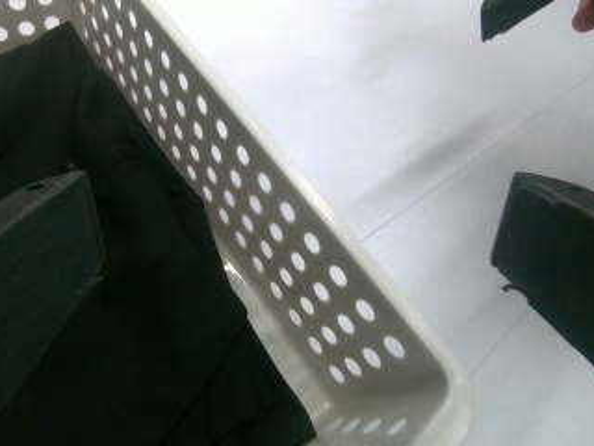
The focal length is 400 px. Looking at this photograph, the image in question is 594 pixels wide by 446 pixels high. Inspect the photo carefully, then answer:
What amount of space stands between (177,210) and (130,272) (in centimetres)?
3.7

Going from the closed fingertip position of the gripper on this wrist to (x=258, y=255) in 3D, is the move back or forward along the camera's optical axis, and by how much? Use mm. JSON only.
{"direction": "forward", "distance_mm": 76}

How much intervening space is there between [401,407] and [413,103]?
9.76 inches

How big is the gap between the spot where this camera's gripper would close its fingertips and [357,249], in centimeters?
3.8

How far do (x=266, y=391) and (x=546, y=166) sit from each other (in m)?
0.282

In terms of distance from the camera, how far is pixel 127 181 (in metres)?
0.182

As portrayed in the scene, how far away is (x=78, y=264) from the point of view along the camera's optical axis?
2.94 inches

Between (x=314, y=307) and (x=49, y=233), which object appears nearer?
(x=49, y=233)

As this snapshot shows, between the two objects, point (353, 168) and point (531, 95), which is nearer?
point (353, 168)

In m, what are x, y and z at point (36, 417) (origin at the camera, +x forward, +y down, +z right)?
(0.143, 0.073, -0.098)

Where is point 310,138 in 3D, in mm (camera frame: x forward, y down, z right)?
(272, -57, 9)

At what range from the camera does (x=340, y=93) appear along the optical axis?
0.990ft

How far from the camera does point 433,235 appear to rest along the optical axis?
260mm

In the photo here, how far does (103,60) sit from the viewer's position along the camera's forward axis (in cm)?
22.9

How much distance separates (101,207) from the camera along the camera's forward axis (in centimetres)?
18.2

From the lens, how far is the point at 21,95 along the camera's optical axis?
0.194 meters

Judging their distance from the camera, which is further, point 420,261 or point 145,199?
point 420,261

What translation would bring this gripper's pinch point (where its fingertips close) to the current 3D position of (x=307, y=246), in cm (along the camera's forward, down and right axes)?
(4.3, 1.3, 0.7)

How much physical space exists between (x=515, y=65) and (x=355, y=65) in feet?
0.560

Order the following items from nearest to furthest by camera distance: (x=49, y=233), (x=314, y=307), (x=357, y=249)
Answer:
(x=49, y=233)
(x=357, y=249)
(x=314, y=307)

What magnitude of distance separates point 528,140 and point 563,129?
0.157 feet

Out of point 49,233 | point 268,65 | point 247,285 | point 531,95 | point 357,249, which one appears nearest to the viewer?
point 49,233

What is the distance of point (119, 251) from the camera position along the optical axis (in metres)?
0.176

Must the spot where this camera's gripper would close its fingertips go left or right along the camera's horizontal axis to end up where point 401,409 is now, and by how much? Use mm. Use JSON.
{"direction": "right", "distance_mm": 37}

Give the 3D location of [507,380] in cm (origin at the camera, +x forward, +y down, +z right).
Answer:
(22.5, 8.5, 11.3)

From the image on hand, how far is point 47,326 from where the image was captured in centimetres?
6.7

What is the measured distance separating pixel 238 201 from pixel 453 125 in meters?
0.215
